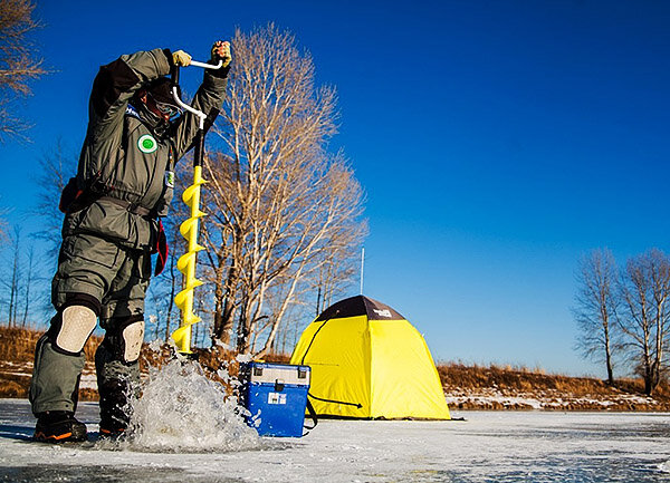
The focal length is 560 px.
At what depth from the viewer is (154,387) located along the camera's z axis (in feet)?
9.64

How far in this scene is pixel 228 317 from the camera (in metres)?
15.5

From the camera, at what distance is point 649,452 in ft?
10.8

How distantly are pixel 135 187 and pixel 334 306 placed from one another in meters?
5.79

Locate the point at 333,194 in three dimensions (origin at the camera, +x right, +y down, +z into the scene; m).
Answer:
(-0.05, -1.43, 17.11)

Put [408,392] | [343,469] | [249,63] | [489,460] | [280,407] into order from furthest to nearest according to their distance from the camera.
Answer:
[249,63], [408,392], [280,407], [489,460], [343,469]

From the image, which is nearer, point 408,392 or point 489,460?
point 489,460

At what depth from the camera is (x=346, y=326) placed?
805cm

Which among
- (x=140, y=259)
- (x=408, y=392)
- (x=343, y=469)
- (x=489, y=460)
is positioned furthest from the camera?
(x=408, y=392)

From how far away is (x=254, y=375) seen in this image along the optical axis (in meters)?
3.98

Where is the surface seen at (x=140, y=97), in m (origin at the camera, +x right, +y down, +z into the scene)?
(-1.15, -0.85, 3.31)

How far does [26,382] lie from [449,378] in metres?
12.8

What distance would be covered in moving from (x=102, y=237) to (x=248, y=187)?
12993 millimetres

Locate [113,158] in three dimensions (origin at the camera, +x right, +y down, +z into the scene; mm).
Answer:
(-1214, -453, 3078)

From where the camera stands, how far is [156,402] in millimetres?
2877

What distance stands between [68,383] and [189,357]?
1.92 feet

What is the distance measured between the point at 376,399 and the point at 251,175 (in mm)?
9799

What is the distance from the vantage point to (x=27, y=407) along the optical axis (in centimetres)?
611

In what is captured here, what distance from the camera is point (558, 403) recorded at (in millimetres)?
17406

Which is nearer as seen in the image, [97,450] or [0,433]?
[97,450]

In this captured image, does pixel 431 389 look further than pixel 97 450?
Yes

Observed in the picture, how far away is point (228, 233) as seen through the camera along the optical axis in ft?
52.0

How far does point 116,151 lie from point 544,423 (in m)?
6.26
